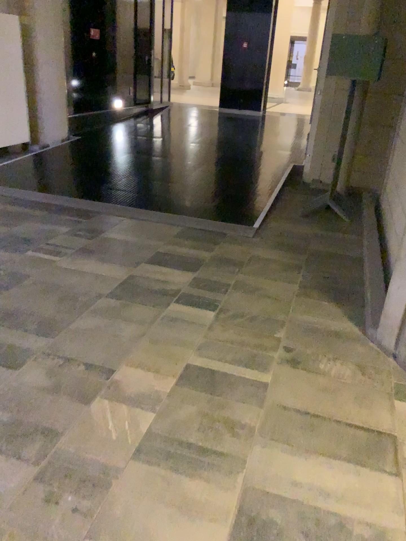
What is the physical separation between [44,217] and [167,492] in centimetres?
339

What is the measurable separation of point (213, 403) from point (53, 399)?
75cm

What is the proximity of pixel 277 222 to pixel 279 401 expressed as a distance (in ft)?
9.17

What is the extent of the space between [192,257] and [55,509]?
7.82 ft

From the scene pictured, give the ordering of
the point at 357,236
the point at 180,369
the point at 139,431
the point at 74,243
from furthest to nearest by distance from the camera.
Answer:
the point at 357,236, the point at 74,243, the point at 180,369, the point at 139,431

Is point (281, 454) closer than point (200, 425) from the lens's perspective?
Yes

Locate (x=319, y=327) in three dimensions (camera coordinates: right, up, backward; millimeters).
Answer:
(738, -397, -2832)

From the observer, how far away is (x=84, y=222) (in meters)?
4.40

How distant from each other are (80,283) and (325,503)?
2152mm

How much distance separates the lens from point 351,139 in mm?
4699

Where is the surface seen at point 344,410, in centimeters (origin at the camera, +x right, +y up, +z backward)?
(68, -69, -215)

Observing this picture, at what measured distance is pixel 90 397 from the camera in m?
2.12

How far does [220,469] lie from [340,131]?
3963mm

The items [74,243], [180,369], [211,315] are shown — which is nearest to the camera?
[180,369]

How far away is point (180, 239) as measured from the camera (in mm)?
4117

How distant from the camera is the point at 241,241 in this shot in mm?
4156

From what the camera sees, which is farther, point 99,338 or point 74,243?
point 74,243

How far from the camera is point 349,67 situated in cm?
450

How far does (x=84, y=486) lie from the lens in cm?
168

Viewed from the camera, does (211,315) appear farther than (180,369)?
Yes

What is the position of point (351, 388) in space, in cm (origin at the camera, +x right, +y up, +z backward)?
(76, -63, -229)

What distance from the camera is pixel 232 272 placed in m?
3.52

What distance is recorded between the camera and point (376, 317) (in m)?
2.87
